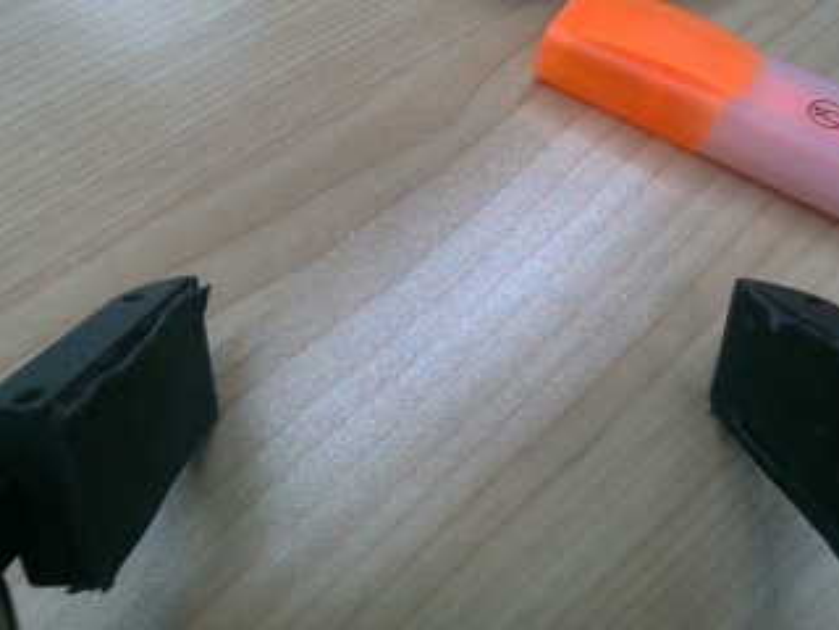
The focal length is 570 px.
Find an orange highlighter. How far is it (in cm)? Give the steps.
Location: (837, 148)
Edge pixels: (754, 177), (803, 72)
Apparent span = √((803 - 754)² + (177 - 72)²) = 116 px
Actual span ≈ 2.3 cm
Distance = focal length · actual span / apparent span = 570 · 2.3 / 116 = 11.3 cm
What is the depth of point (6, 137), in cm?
12.0
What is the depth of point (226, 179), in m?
0.117
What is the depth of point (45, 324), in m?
0.103
